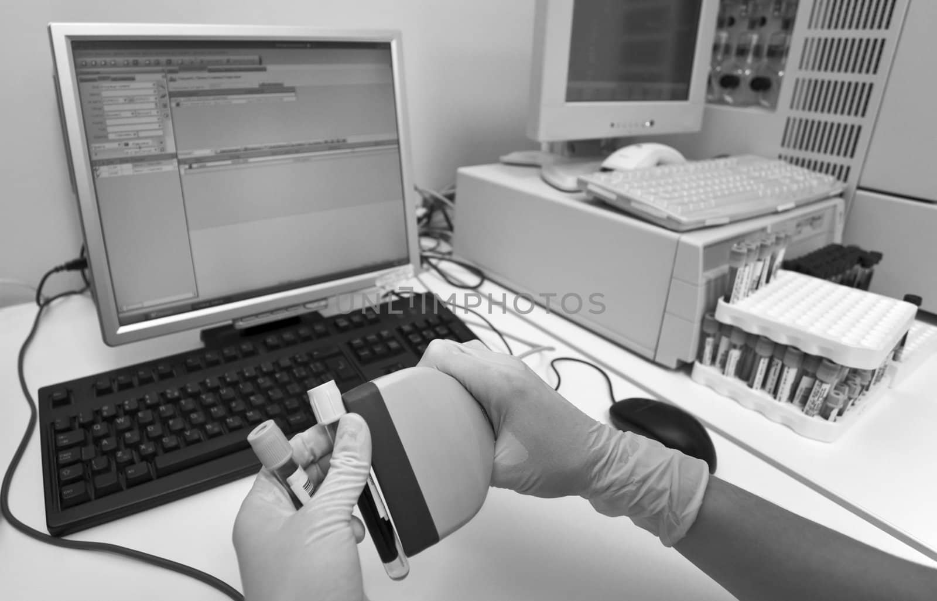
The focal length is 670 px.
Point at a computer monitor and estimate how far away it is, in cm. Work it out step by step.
Position in the image: (234, 170)
Endpoints: (68, 156), (409, 178)
Apparent span = sqrt((409 - 68)^2 + (178 - 156)^2) = 342 px
Physical span: about 34.4 cm
Distance from the camera = focal length * physical span / apparent span = 670 * 34.4 / 342 = 67.4 cm
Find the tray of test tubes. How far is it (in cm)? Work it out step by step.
Position in the image: (823, 318)
Endpoints: (720, 301), (907, 331)
Apparent span = sqrt((907 - 720)^2 + (331 - 301)^2) = 189 px
Physical span: about 18.9 cm
Distance from the camera = focal length * physical span / apparent span = 670 * 18.9 / 189 = 67.0 cm
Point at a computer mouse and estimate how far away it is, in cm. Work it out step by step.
Position in the image: (664, 427)
Endpoints: (613, 403), (715, 450)
Apparent span = sqrt((715 - 613)^2 + (450 - 403)^2) = 112 px
Physical span: about 10.3 cm
Distance from the camera = focal length * physical span / apparent span = 670 * 10.3 / 112 = 61.6 cm
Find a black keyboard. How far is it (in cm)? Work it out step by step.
Position in the image: (212, 407)
Endpoints: (43, 474), (444, 310)
Apparent span = sqrt((444 - 43)^2 + (474 - 310)^2) = 433 px
Physical span: about 38.5 cm
Distance from the camera = focal length * physical span / apparent span = 670 * 38.5 / 433 = 59.6 cm
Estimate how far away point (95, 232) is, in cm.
61.3
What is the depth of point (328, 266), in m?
0.761
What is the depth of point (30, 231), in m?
0.799
